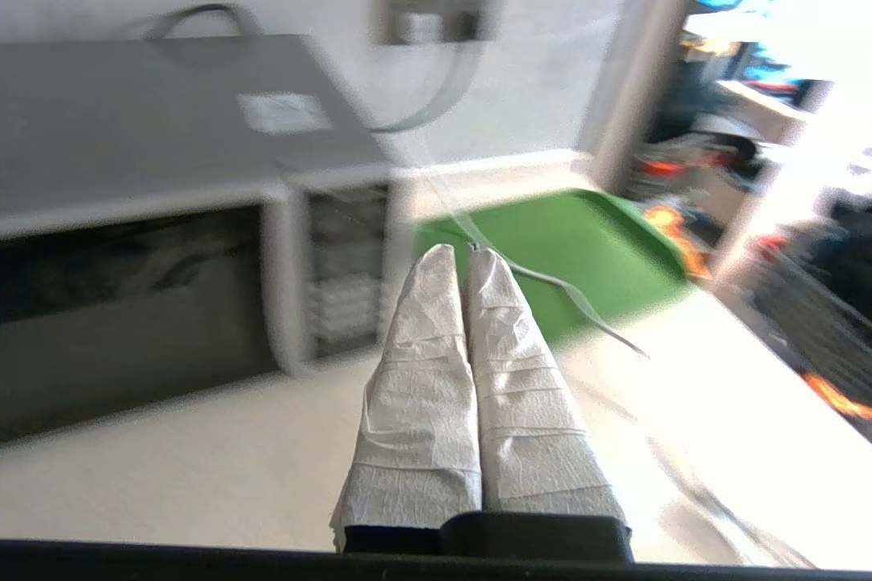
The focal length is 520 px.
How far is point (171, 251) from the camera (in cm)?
40.7
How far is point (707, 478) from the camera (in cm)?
59.1
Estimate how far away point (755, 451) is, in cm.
61.9
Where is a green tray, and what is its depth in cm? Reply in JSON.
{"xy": [576, 232], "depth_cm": 85.0}
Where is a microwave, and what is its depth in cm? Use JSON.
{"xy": [141, 188], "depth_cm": 36.8}
